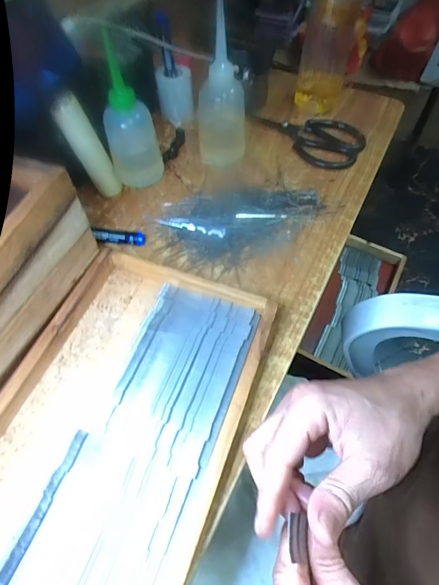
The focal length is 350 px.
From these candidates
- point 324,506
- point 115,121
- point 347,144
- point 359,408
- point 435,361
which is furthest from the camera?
point 347,144

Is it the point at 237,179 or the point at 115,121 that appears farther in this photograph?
the point at 237,179

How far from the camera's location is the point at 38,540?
263 mm

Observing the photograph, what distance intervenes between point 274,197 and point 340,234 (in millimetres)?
95

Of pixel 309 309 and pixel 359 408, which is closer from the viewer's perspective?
pixel 359 408

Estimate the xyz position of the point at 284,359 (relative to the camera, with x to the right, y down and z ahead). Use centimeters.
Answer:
(6.3, 6.5, 34.3)

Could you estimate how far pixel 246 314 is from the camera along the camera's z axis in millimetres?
356

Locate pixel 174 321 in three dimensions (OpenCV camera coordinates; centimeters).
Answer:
(-4.6, 3.0, 36.0)

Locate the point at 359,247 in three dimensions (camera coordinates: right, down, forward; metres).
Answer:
(0.436, -0.141, 1.101)

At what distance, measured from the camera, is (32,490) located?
27.9 cm

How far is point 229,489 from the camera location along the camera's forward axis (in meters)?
0.28

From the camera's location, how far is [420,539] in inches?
10.59

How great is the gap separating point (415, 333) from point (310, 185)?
0.816 ft

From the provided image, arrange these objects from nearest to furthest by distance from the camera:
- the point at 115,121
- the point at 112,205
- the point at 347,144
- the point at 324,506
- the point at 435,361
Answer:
the point at 324,506
the point at 435,361
the point at 115,121
the point at 112,205
the point at 347,144

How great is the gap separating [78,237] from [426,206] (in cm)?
156.9

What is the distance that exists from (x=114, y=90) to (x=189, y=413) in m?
0.35

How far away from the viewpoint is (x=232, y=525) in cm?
41.3

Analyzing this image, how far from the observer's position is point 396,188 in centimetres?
155.6

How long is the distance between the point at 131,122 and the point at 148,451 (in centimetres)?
36.0

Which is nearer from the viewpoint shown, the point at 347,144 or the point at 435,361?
the point at 435,361

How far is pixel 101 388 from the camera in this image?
0.32 m

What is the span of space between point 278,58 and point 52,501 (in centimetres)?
201.5

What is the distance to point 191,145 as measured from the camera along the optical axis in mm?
519
